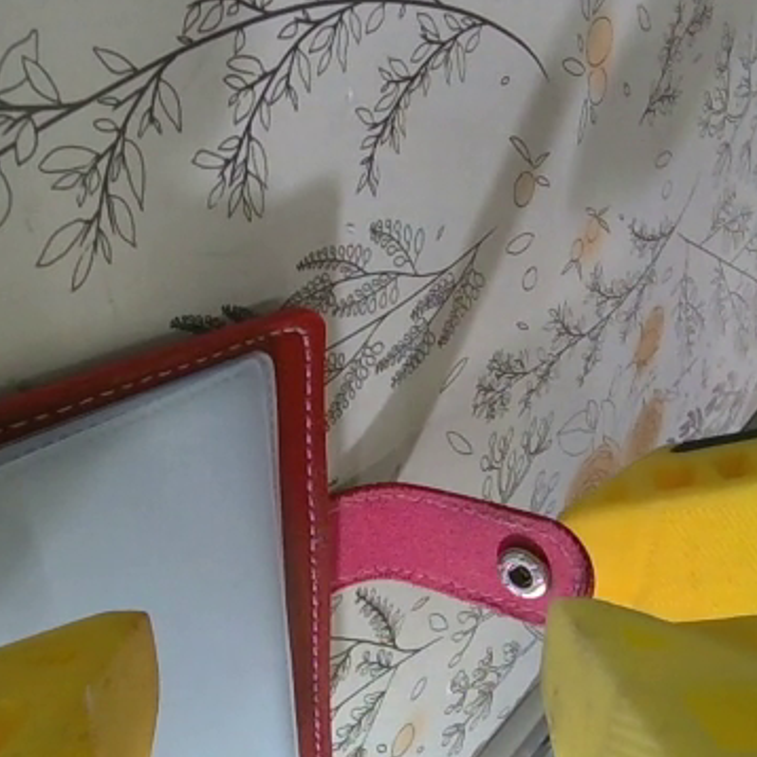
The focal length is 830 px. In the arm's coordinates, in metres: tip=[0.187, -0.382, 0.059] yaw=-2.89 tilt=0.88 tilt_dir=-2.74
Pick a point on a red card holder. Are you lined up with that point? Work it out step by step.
Red card holder: at (442, 542)
Going straight down, the gripper lands at: (164, 543)
Error right in the image ≈ 0.051 m
Error up in the image ≈ -0.020 m
Image right, in the arm's axes = (cos(yaw), sin(yaw)) = (cos(-2.89), sin(-2.89)) = (-0.969, -0.249)
Image up, in the arm's axes = (-sin(yaw), cos(yaw)) = (0.249, -0.969)
Move = error right × image right + error up × image up = 0.051 × (-0.969, -0.249) + (-0.020) × (0.249, -0.969) = (-0.054, 0.007) m
New position = tip + move = (0.187, -0.382) + (-0.054, 0.007) = (0.133, -0.375) m
Length of the move = √((-0.054)² + 0.007²) = 0.054 m
Lined up (within 0.02 m)? 0.054 ≥ 0.02, so no
